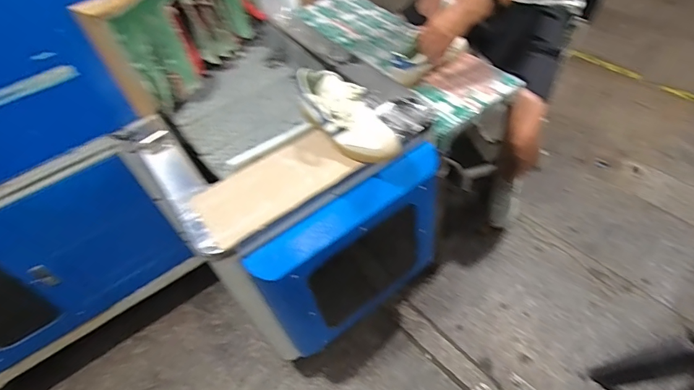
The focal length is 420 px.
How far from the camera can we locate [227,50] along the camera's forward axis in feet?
4.13

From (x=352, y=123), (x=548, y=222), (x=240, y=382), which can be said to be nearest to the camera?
(x=352, y=123)

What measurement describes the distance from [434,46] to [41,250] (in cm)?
113.8

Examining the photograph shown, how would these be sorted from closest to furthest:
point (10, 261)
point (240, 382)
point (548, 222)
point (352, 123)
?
point (352, 123) < point (10, 261) < point (240, 382) < point (548, 222)

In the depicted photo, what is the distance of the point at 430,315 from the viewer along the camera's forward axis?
150.1 cm

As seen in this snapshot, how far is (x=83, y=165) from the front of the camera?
42.35 inches

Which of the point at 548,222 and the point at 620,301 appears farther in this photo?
the point at 548,222

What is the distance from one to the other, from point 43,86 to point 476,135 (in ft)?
4.77

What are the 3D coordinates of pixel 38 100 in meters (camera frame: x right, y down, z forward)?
(-0.663, -0.206, 0.957)

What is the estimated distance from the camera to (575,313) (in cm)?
140.5

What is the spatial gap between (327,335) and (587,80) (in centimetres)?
191.6

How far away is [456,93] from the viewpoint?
112.8 cm

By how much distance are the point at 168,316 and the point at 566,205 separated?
1674mm

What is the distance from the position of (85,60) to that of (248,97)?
36.5 cm

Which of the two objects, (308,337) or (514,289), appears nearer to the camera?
(308,337)

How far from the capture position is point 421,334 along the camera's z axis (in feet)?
4.75

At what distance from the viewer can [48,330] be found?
4.318 ft

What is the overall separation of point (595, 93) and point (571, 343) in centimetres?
136.9

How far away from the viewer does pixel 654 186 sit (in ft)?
5.76

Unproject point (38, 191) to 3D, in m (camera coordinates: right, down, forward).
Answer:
(-0.721, -0.009, 1.045)

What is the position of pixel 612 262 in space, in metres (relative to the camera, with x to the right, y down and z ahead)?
(1.013, 0.257, 1.530)

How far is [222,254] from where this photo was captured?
804 mm

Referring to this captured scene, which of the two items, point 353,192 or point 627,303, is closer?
point 353,192
